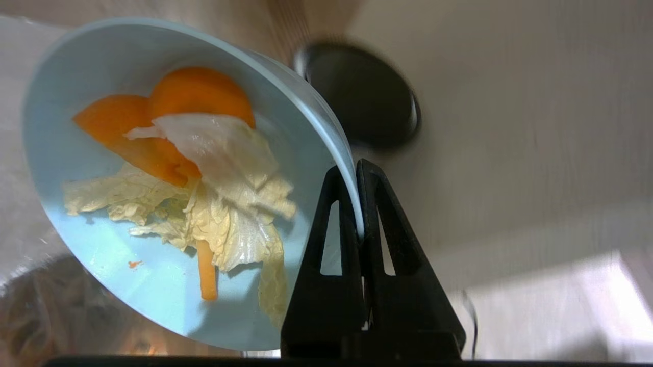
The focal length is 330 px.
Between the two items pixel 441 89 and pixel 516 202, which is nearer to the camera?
pixel 516 202

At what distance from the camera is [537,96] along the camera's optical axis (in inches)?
14.87

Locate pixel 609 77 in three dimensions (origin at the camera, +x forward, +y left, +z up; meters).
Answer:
(0.316, -0.272, 0.105)

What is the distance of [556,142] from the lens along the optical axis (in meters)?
0.354

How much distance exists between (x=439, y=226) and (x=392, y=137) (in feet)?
0.535

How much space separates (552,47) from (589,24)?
0.122ft

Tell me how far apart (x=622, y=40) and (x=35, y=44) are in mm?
919

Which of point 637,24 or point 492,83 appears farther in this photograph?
point 492,83

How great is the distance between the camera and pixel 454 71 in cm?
49.9

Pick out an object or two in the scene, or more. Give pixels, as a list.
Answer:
- dish [102,265]
- scraps [204,193]

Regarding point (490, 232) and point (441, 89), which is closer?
point (490, 232)

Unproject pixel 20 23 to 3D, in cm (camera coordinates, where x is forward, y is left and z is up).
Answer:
(64.0, 60.8, 31.9)

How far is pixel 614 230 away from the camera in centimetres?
30.1

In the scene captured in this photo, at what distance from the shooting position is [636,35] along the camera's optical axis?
0.300 meters

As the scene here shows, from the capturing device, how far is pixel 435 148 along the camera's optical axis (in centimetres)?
52.3

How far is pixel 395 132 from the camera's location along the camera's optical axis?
0.457 m

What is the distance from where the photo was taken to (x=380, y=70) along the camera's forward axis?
510mm

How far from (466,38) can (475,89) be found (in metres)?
0.087
